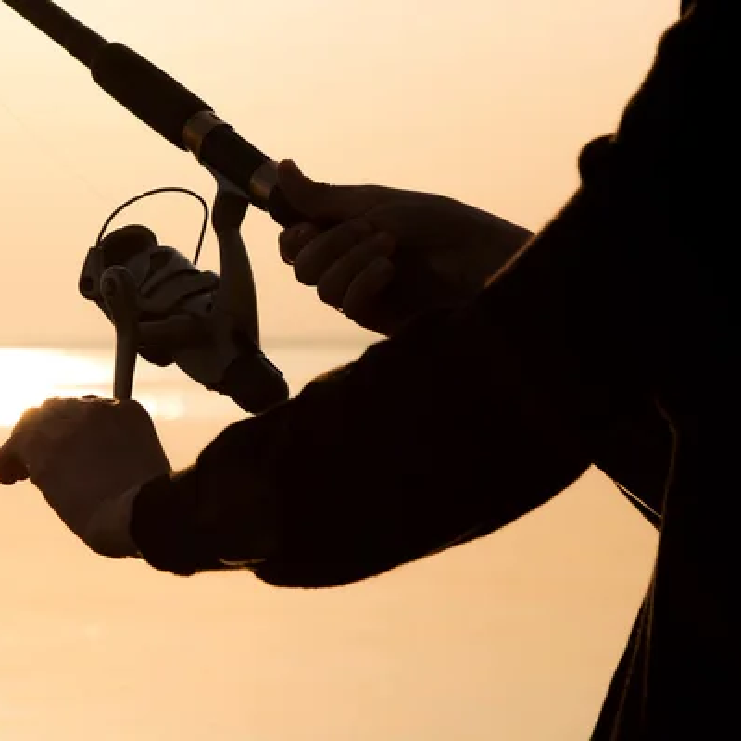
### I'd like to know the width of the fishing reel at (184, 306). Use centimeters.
8.6cm.

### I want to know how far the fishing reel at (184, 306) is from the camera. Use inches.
44.4in.

